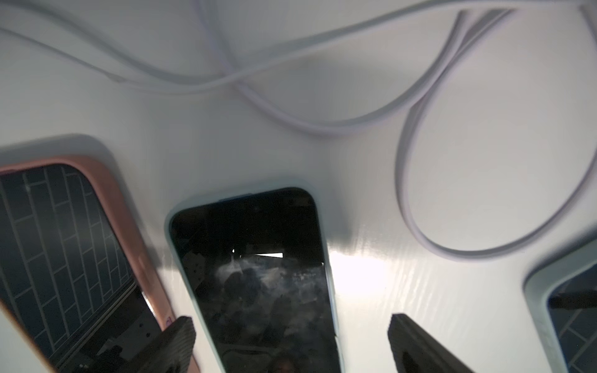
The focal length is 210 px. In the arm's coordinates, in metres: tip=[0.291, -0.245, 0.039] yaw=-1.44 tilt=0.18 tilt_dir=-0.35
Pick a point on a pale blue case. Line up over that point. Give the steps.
Pale blue case: at (252, 274)
Spot straight below the gripper: (291, 286)
Offset right in the image ≈ -0.020 m
Offset up in the image ≈ 0.008 m
Image right, in the arm's axes = (cos(yaw), sin(yaw)) = (cos(-1.44), sin(-1.44)) = (0.130, -0.991)
Image up, in the arm's axes = (-sin(yaw), cos(yaw)) = (0.991, 0.130)
Move = offset right × image right + offset up × image up = -0.020 × (0.130, -0.991) + 0.008 × (0.991, 0.130) = (0.005, 0.021) m
Target = tip + move = (0.291, -0.245) + (0.005, 0.021) = (0.296, -0.224) m
Length of the move = √(0.005² + 0.021²) = 0.022 m
Lined up to begin with (within 0.02 m)? 0.022 ≥ 0.02, so no
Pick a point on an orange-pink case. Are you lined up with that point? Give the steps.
Orange-pink case: at (64, 258)
Spot straight below the gripper: (291, 286)
Offset right in the image ≈ -0.103 m
Offset up in the image ≈ 0.023 m
Image right, in the arm's axes = (cos(yaw), sin(yaw)) = (cos(-1.44), sin(-1.44)) = (0.130, -0.991)
Image up, in the arm's axes = (-sin(yaw), cos(yaw)) = (0.991, 0.130)
Move = offset right × image right + offset up × image up = -0.103 × (0.130, -0.991) + 0.023 × (0.991, 0.130) = (0.009, 0.105) m
Target = tip + move = (0.291, -0.245) + (0.009, 0.105) = (0.300, -0.140) m
Length of the move = √(0.009² + 0.105²) = 0.105 m
Lined up (within 0.02 m)? 0.105 ≥ 0.02, so no
